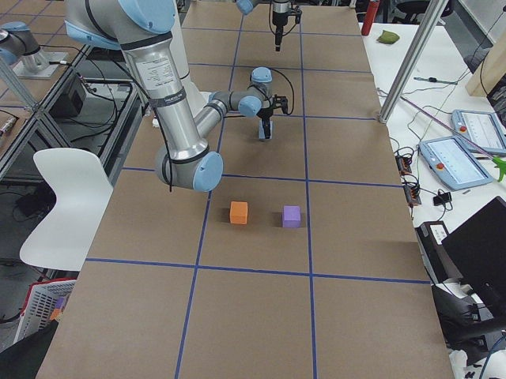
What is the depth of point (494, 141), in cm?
147.2
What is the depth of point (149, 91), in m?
0.69
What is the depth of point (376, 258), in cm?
103.5
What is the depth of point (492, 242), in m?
0.81
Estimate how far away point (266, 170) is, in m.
1.26
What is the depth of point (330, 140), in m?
1.37
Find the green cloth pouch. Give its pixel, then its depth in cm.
(387, 37), 204.1 cm
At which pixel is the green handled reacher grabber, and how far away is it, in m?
(500, 163), 1.300 m
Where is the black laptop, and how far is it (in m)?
(477, 246), 0.864 m
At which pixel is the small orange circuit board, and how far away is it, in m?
(404, 163), 1.375 m
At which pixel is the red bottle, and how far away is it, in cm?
(371, 14), 198.7 cm
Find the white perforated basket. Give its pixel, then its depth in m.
(46, 299), 1.663 m
